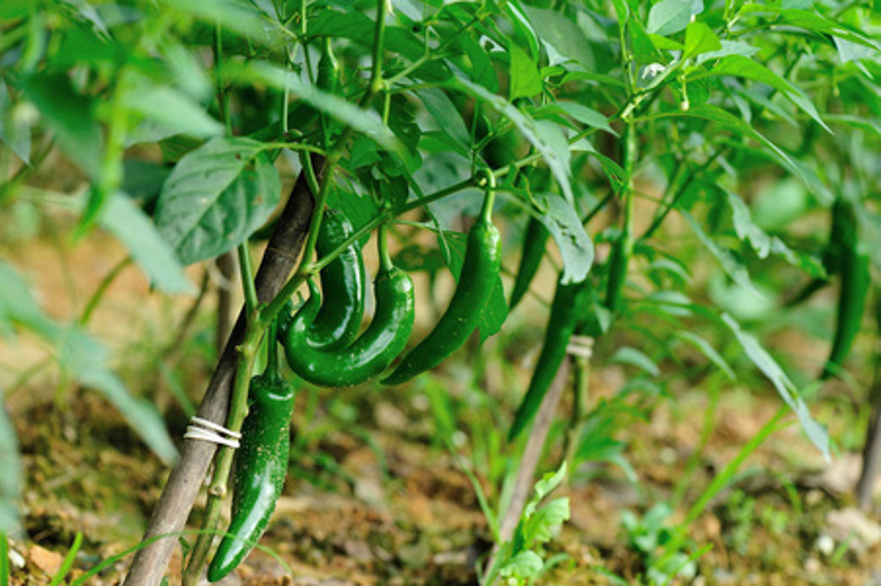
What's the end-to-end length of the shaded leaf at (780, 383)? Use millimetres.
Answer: I'd guess 111 millimetres.
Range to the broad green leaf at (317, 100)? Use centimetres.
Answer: It's roughly 57.7 centimetres from the lens.
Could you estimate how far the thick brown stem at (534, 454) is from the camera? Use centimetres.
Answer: Around 92.3 centimetres.
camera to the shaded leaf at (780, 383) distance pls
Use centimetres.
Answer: Close to 82.6 centimetres.
